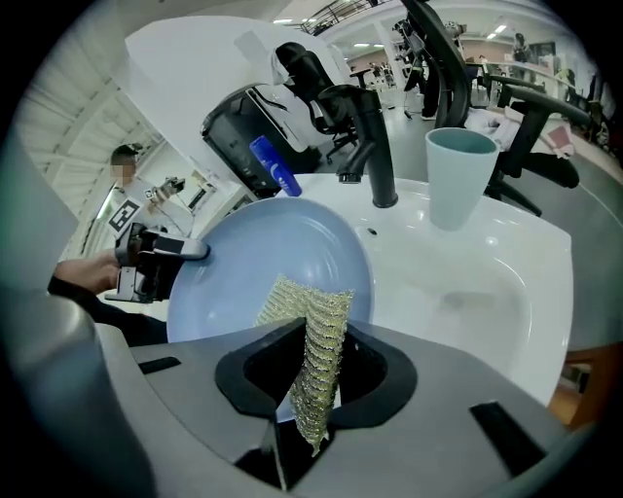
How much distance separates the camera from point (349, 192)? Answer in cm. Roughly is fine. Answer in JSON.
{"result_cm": 31}
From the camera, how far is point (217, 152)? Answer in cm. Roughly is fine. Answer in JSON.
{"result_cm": 113}
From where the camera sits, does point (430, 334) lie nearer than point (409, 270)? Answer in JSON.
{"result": true}
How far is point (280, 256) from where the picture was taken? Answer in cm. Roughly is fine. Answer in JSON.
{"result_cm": 18}
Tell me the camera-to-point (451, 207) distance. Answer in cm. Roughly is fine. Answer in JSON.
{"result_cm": 14}
